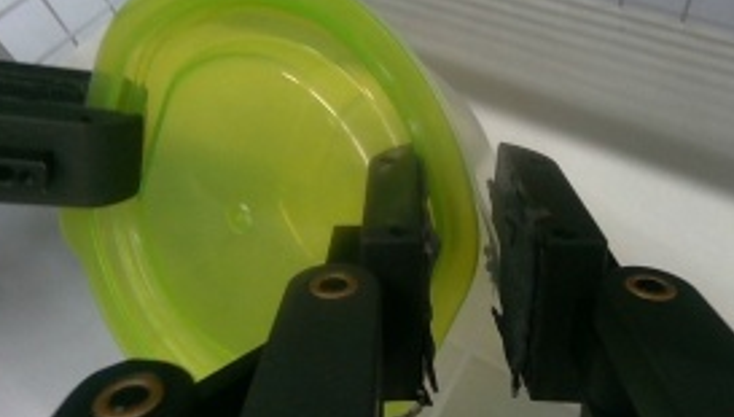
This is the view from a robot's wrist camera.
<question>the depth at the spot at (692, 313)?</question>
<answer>It's 6.5 centimetres away.</answer>
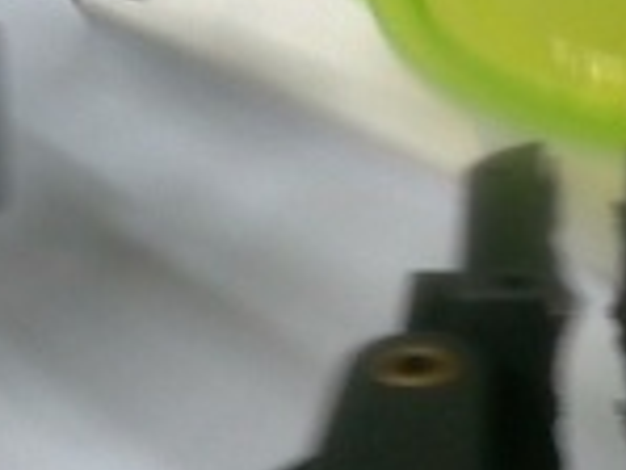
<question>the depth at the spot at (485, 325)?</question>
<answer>It's 7.6 centimetres away.</answer>
